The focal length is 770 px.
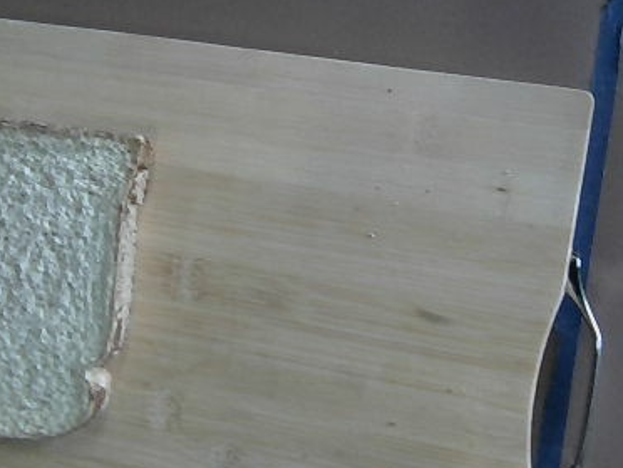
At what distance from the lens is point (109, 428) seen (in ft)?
1.17

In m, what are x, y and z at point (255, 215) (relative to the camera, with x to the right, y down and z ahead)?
(-0.025, -0.008, 0.342)

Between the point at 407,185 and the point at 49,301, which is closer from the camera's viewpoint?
the point at 407,185

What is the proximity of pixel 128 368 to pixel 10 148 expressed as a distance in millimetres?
113

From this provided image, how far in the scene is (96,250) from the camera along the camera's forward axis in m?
0.35

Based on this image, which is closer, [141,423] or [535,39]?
[535,39]

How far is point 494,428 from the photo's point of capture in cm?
31.9

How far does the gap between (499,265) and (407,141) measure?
0.07 metres

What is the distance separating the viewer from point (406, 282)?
327 millimetres

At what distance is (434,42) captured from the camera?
0.34 meters

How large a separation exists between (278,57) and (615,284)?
17.4 centimetres

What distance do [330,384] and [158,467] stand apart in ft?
0.29

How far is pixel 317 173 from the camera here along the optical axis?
33.7 cm

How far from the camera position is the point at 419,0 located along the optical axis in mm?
339

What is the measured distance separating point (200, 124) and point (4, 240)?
10.7 centimetres

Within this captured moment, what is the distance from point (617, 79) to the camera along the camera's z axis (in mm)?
321

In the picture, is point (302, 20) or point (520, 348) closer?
point (520, 348)

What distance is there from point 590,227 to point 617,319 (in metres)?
0.04

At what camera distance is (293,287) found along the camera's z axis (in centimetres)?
33.8

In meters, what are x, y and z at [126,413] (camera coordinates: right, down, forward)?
(-0.085, 0.082, 0.356)

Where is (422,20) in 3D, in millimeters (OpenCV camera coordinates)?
(49, -93, 338)
